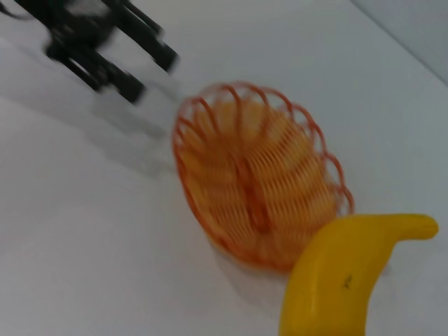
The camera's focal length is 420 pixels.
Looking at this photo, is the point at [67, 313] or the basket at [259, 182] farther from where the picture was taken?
basket at [259, 182]
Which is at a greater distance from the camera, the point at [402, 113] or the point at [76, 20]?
point at [402, 113]
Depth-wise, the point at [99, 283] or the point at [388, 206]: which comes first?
point at [99, 283]
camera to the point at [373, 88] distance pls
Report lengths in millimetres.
471
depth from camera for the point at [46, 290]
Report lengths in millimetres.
295
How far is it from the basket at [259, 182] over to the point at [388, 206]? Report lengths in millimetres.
113
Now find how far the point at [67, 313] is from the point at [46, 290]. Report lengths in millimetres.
24
